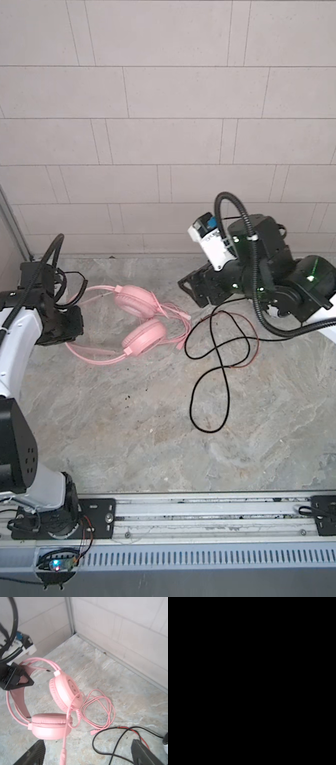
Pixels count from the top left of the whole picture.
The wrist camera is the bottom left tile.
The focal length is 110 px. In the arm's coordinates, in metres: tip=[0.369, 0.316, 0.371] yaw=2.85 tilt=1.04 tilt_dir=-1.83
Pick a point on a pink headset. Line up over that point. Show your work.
Pink headset: pixel (54, 724)
Going straight down, the gripper lands at: (91, 755)
Gap right in the image: about -0.080 m
Gap up in the image: about 0.053 m
Image right, in the arm's axes = (cos(yaw), sin(yaw)) = (cos(2.85), sin(2.85)) = (-0.958, 0.287)
Image up, in the arm's axes = (-sin(yaw), cos(yaw)) = (-0.287, -0.958)
Move = gap right * image right + gap up * image up = -0.080 * (-0.958, 0.287) + 0.053 * (-0.287, -0.958) = (0.061, -0.074) m
New position = tip + move = (0.369, 0.316) + (0.061, -0.074) = (0.430, 0.242) m
Length of the move = sqrt(0.061^2 + (-0.074)^2) = 0.096 m
Lined up to begin with (within 0.02 m)? 0.096 >= 0.02, so no
